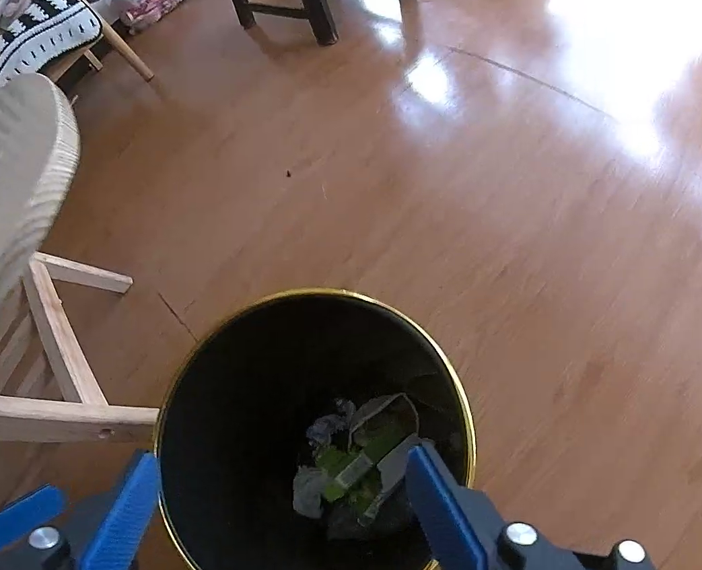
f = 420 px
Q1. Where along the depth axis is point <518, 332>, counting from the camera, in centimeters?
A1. 52.7cm

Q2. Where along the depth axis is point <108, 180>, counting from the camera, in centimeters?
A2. 93.7cm

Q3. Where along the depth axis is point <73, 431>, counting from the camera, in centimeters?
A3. 32.9cm

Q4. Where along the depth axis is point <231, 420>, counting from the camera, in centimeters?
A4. 38.9cm

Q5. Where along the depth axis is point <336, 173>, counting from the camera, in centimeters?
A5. 72.3cm

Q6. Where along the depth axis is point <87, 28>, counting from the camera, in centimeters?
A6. 82.2cm

